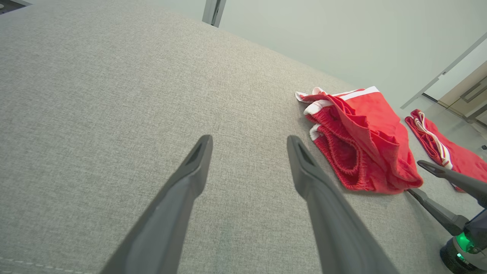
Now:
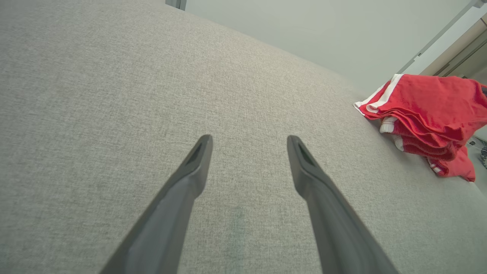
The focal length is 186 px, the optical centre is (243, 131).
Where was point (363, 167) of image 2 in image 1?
hidden
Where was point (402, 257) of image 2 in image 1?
[415, 255]
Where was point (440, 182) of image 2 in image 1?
[458, 196]
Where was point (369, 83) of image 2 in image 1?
[392, 100]
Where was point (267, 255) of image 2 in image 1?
[295, 231]
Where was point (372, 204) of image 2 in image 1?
[388, 204]
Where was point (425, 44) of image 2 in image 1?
[450, 63]
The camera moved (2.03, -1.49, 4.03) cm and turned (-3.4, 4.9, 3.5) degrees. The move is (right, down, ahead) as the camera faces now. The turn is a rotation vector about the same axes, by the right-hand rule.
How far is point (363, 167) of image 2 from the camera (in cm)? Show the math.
Same point in image 1: hidden, so can't triangulate
Estimated depth ~ 22.9 cm
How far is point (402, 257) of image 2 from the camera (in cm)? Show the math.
Same point in image 1: (415, 255)
Lens distortion: too large to triangulate
Estimated depth ~ 19.2 cm
